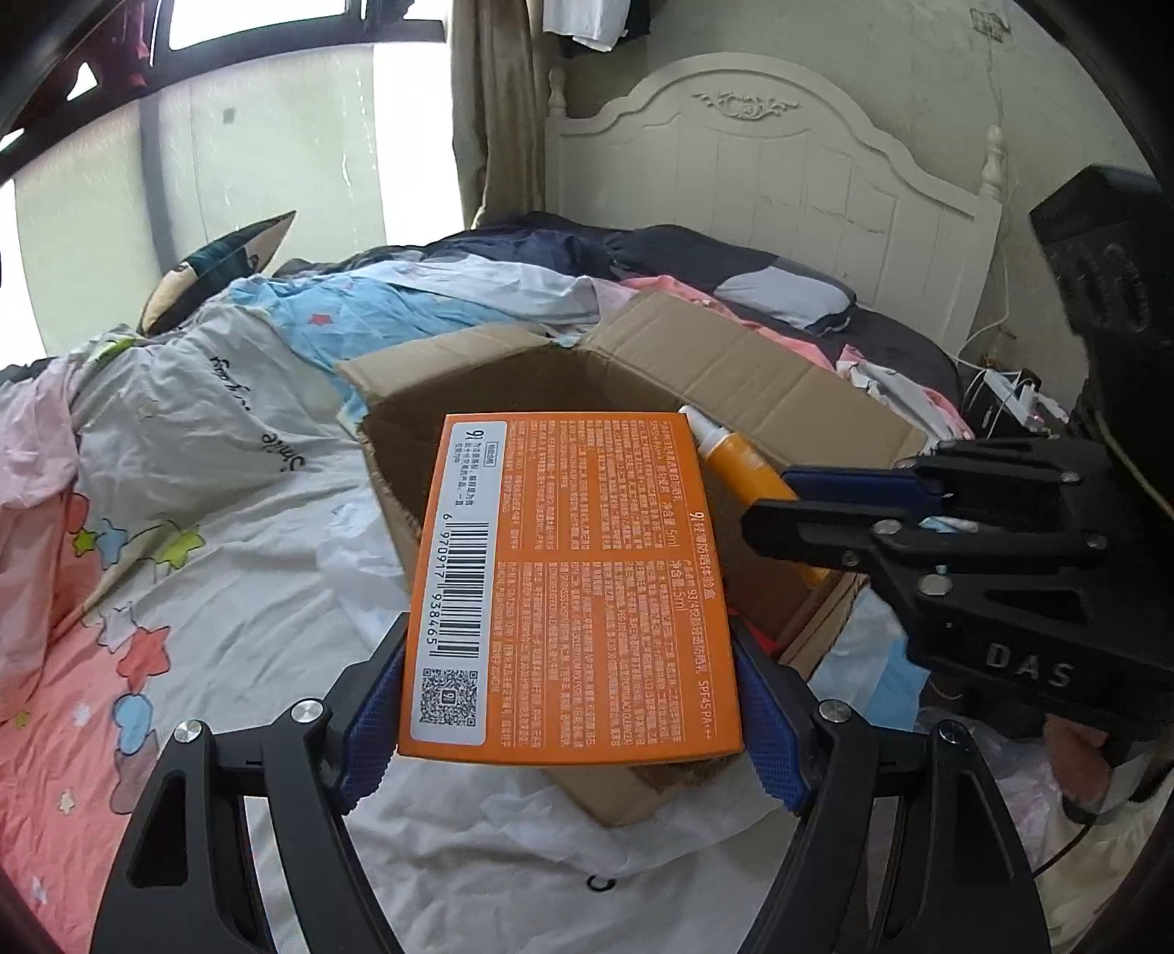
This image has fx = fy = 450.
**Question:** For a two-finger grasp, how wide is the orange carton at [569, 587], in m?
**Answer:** Somewhere near 0.074 m.

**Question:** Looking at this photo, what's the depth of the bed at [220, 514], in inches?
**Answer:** Somewhere near 15.3 in.

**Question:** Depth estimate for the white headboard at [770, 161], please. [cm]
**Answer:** 86.4 cm or so.

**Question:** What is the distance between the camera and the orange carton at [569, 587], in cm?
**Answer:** I'd estimate 10.3 cm.

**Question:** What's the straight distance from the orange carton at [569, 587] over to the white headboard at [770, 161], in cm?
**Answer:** Straight line: 131.9 cm.

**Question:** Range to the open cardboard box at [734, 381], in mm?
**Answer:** 251 mm or so.

